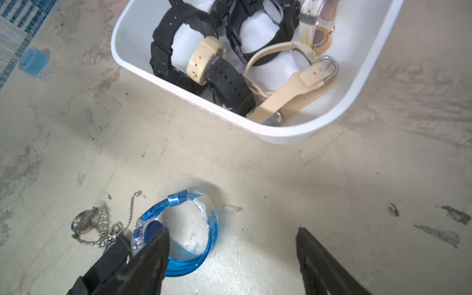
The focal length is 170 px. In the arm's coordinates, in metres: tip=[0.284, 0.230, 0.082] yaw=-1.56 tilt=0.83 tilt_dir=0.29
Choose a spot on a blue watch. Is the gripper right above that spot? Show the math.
Blue watch: pixel (211, 230)
Where the gripper would land: (254, 227)
Offset right in the image ~ -0.036 m
Offset up in the image ~ -0.002 m
Image right, in the arm's axes = (cos(yaw), sin(yaw)) = (cos(-1.56), sin(-1.56)) = (0.011, -1.000)
Image up, in the arm's axes = (-sin(yaw), cos(yaw)) = (1.000, 0.011)
Move = offset right * image right + offset up * image up = -0.036 * (0.011, -1.000) + (-0.002) * (1.000, 0.011) = (-0.002, 0.036) m
Goal = tip + move = (0.284, 0.230) + (-0.002, 0.036) = (0.282, 0.266) m
Length of the move = sqrt((-0.002)**2 + 0.036**2) = 0.036 m
Lined up (within 0.02 m)? 0.036 >= 0.02, so no
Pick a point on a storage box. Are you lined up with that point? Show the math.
Storage box: pixel (281, 133)
Where the gripper would land: (254, 227)
Offset right in the image ~ 0.031 m
Offset up in the image ~ 0.059 m
Image right, in the arm's axes = (cos(yaw), sin(yaw)) = (cos(-1.56), sin(-1.56)) = (0.011, -1.000)
Image up, in the arm's axes = (-sin(yaw), cos(yaw)) = (1.000, 0.011)
Move = offset right * image right + offset up * image up = 0.031 * (0.011, -1.000) + 0.059 * (1.000, 0.011) = (0.059, -0.030) m
Goal = tip + move = (0.284, 0.230) + (0.059, -0.030) = (0.343, 0.200) m
Length of the move = sqrt(0.059**2 + (-0.030)**2) = 0.066 m
Lined up (within 0.02 m)? 0.066 >= 0.02, so no
